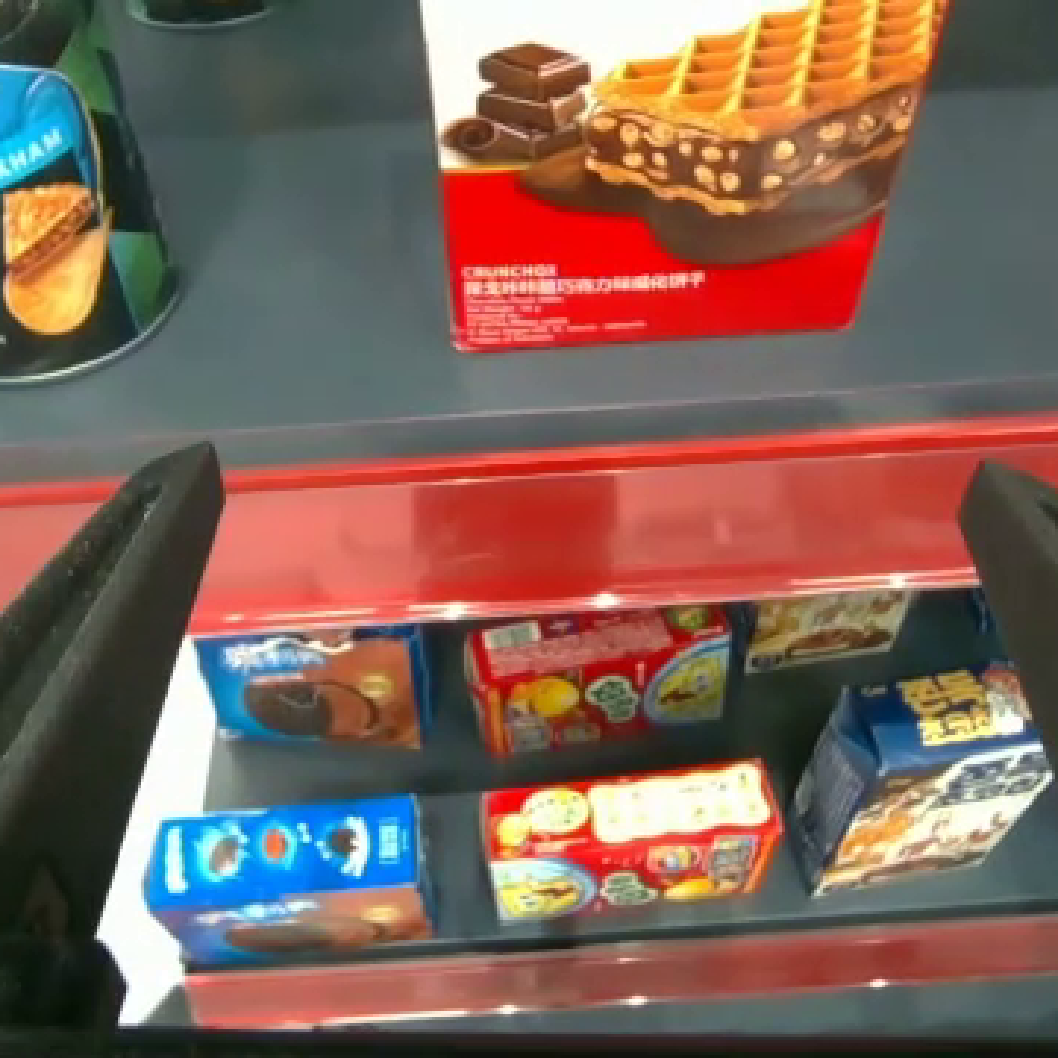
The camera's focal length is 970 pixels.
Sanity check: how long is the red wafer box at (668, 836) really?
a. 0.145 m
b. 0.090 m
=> a.
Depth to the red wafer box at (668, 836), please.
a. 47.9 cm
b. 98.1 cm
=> a.
